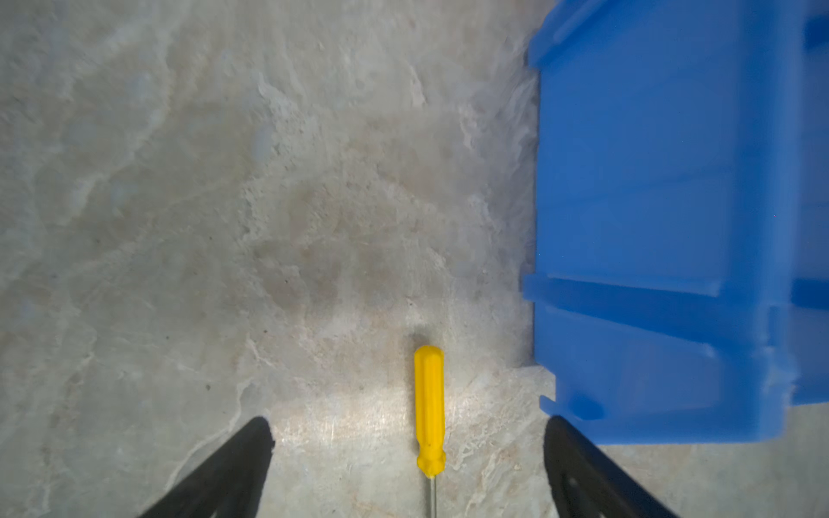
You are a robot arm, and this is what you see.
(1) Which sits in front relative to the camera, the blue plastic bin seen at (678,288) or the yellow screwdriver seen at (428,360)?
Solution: the blue plastic bin
